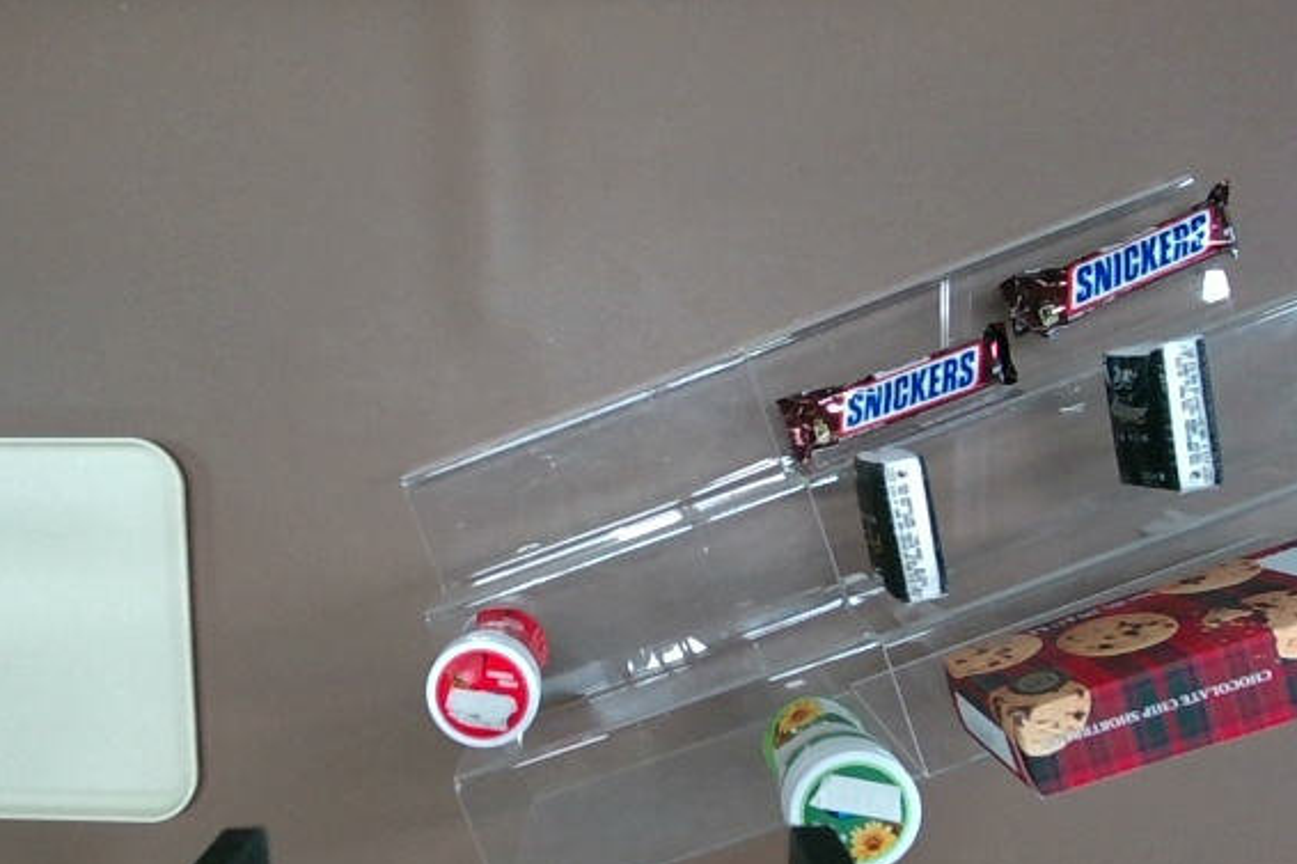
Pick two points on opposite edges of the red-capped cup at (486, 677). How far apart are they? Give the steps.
Actual span: about 5.3 cm
Edge pixels: (427, 677), (539, 677)
Span in pixels = 539 - 427 = 112 px
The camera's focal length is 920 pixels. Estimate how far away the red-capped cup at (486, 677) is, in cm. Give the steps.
Distance from the camera = focal length * actual span / span in pixels = 920 * 5.3 / 112 = 43.5 cm
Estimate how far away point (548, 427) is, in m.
0.572
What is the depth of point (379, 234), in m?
0.567
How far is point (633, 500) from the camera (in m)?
0.579
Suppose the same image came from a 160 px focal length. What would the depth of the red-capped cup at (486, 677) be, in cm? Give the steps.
Distance from the camera = focal length * actual span / span in pixels = 160 * 5.3 / 112 = 7.6 cm
